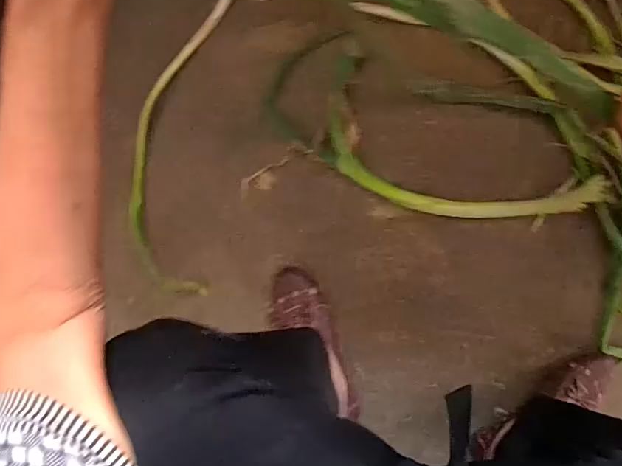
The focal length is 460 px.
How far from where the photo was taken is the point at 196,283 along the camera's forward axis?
0.638m

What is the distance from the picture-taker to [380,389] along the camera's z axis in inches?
22.73

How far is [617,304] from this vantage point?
0.457 m

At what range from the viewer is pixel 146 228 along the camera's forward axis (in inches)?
25.74

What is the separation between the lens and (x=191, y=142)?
60.5 cm

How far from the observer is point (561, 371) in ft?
1.625

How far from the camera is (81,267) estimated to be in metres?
0.228

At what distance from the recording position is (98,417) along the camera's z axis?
0.614ft

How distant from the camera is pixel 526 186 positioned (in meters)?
0.474
